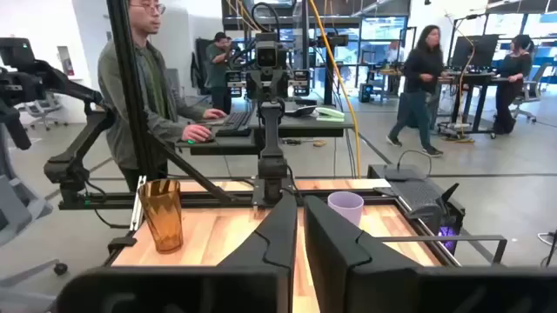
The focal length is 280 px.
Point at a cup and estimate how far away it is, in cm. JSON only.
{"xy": [159, 191], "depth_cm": 64.5}
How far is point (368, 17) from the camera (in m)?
5.032
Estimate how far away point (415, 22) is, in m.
4.928
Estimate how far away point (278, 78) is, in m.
0.584
